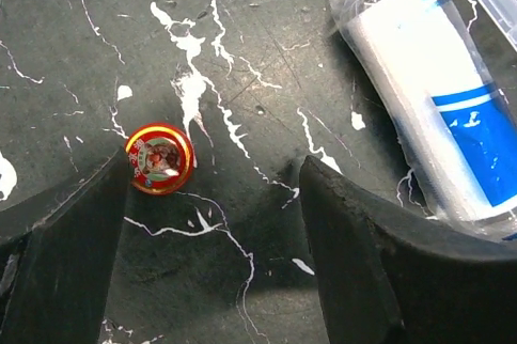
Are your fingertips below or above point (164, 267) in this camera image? Above
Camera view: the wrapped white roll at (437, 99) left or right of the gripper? Right
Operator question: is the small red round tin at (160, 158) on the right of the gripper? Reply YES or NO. NO
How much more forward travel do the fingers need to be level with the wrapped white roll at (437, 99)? Approx. 8 mm
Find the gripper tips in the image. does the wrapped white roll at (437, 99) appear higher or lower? Higher
